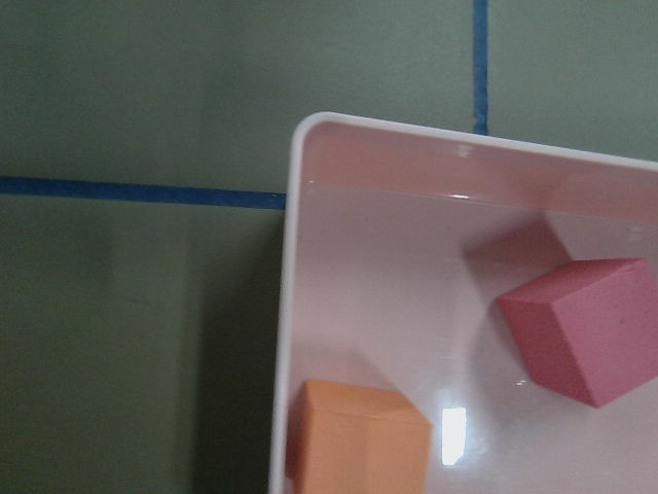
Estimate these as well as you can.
is point (641, 166) nearer to camera compared to point (79, 344)
Return JSON.
=> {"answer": true}
is point (180, 300) nearer to camera compared to point (304, 147)
Return JSON.
=> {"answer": false}
For the log: distance between point (304, 147) and point (272, 320)? Give it in centimetres. Return JSON.
=> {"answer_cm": 12.3}
Quick one: depth of point (465, 221)? Give it in centimetres. Return JSON.
=> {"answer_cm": 31.0}
